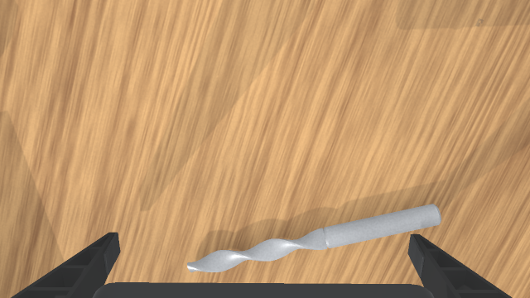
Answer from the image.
<question>In the tool frame, what is the left/right and up/down move toward pixel (192, 50)? Answer in inches. Roughly is fine.</question>
<answer>Left by 1 inch, up by 3 inches</answer>
<question>Up-down offset from the TCP line to pixel (224, 37), per the wrist camera? Answer in inches. Roughly is fine.</question>
<answer>Up by 3 inches</answer>
<question>The drill bit, relative to the gripper: left side or right side?</question>
<answer>Right</answer>
<question>Left or right: where is pixel (526, 73) relative to the jaws?</question>
<answer>Right</answer>
<question>Whether pixel (224, 37) is to the gripper's right.</question>
<answer>No</answer>
<question>How should the TCP move vertically in its camera image, up or down, to point straight at pixel (526, 73)?</question>
<answer>Up</answer>
<question>Tell me the distance from the viewpoint to the drill bit. Answer in inches. Roughly is fine.</question>
<answer>7 inches</answer>
